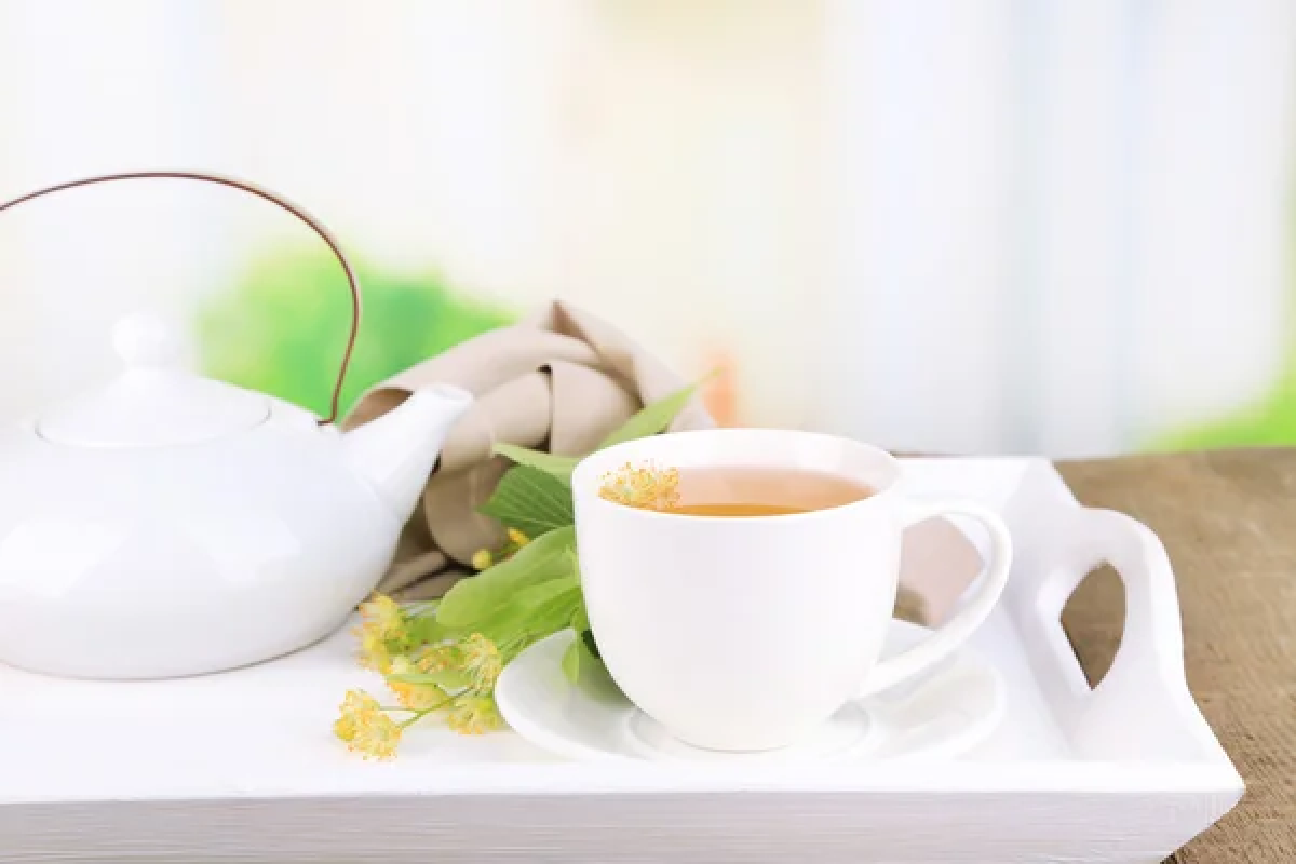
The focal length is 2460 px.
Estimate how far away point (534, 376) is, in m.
0.91
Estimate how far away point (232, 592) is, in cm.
75.4
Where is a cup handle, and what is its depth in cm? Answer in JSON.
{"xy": [962, 616], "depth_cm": 69.3}
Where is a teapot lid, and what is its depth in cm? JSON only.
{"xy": [152, 398], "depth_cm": 77.1}
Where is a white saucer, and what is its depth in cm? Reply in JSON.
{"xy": [845, 737], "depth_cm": 68.8}
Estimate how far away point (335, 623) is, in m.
0.80
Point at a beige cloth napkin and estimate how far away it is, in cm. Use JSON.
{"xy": [513, 407], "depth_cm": 90.1}
